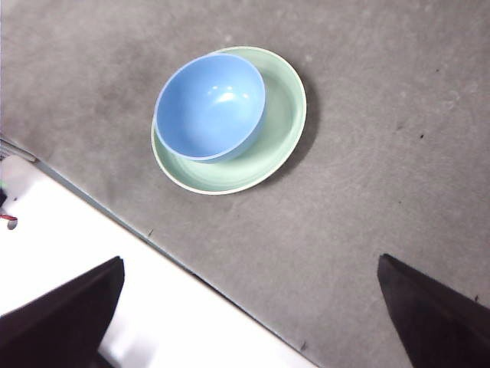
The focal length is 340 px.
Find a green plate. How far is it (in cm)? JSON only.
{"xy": [228, 176], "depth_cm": 41.4}
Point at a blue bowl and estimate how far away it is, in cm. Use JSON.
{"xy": [208, 119], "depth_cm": 43.9}
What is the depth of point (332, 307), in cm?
33.8
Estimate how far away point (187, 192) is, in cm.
42.9
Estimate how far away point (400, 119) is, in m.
0.379
